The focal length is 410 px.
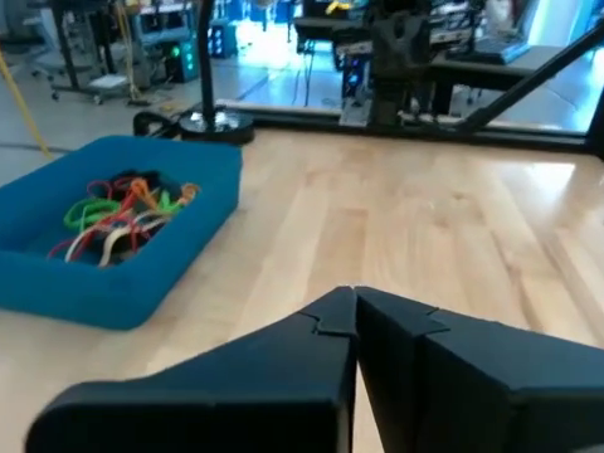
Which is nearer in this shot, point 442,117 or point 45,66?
point 442,117

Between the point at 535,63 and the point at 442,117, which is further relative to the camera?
the point at 535,63

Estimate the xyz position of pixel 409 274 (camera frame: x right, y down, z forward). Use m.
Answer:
(0.101, 0.045, 0.379)

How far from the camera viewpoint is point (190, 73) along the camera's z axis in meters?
4.689

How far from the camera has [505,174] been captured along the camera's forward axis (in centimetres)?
58.9

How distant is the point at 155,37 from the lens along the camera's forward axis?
4.229 m

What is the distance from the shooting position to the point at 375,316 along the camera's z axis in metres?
0.084

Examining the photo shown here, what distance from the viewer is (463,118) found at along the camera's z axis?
713 millimetres

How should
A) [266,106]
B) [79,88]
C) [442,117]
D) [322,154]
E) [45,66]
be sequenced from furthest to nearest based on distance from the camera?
[45,66] → [79,88] → [266,106] → [442,117] → [322,154]

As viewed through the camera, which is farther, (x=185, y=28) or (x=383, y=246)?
(x=185, y=28)

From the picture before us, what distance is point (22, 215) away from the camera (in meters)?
0.407

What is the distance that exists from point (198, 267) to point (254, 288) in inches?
2.57

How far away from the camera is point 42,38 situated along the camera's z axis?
4599 mm

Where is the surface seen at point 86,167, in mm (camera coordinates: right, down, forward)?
(-253, -69, 482)

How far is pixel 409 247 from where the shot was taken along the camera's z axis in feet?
1.377

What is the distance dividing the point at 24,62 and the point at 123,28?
1.560 m

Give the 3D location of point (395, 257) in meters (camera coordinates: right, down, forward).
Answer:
(0.093, 0.031, 0.404)

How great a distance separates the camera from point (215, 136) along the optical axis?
2.200 ft

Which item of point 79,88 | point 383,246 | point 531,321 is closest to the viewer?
point 531,321

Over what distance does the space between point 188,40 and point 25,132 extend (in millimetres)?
2072

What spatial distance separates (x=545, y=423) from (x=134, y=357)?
304 mm

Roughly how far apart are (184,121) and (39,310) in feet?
1.518

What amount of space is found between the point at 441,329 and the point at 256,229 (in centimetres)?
39.0
